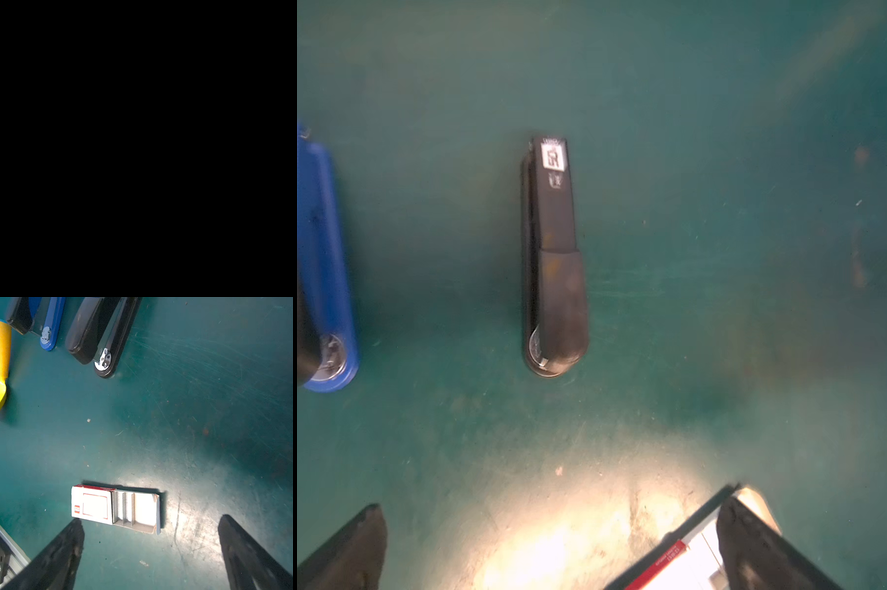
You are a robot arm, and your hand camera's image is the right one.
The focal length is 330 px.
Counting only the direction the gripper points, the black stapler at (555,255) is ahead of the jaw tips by 5 in.
